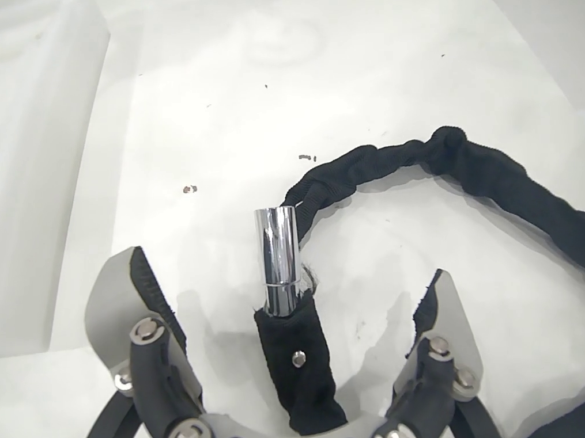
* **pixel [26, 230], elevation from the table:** 2.5 cm
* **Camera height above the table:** 15.0 cm
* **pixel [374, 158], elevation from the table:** 1.6 cm
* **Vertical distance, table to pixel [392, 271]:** 0.0 cm
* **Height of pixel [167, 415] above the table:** 7.5 cm
